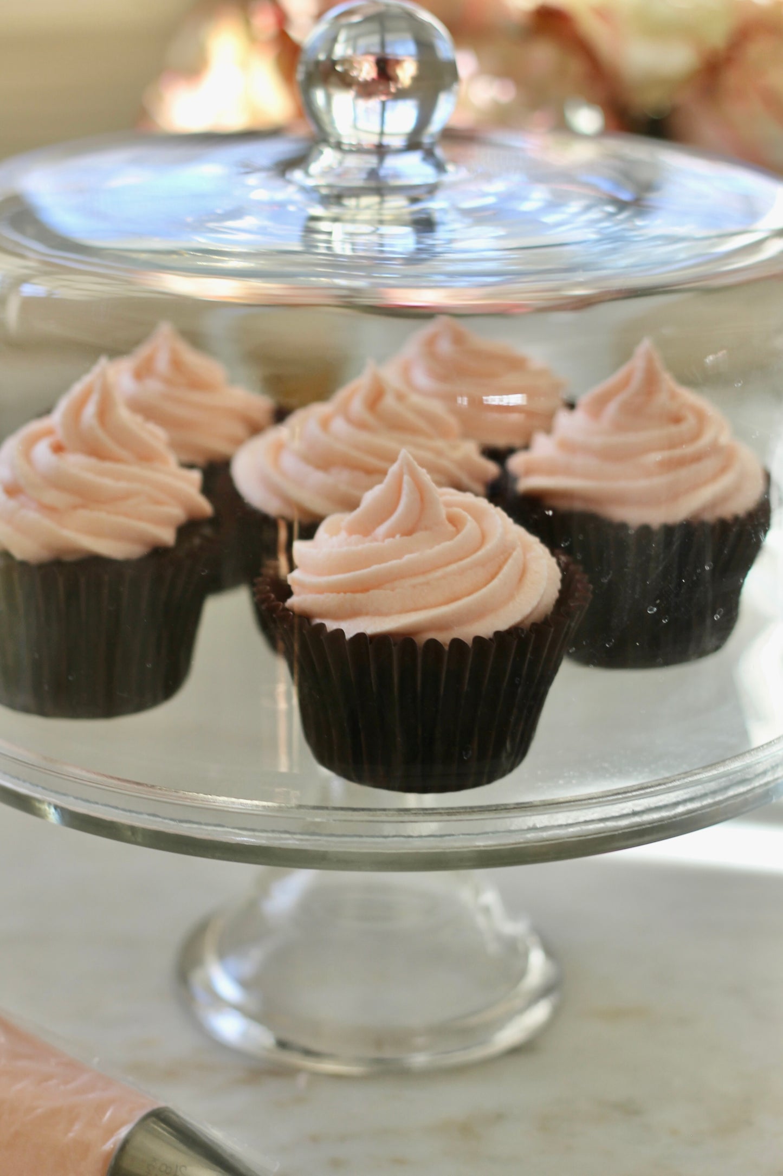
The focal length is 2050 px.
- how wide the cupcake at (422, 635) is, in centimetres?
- 7.1 centimetres
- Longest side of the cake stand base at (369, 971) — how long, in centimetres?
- 10.0 centimetres
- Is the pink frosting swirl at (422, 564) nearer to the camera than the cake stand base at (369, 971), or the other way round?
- the pink frosting swirl
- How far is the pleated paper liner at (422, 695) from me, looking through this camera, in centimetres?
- 45.3 centimetres
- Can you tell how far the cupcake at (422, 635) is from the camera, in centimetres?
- 44.6 centimetres
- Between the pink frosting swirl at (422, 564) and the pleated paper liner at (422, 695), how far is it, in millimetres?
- 29 millimetres
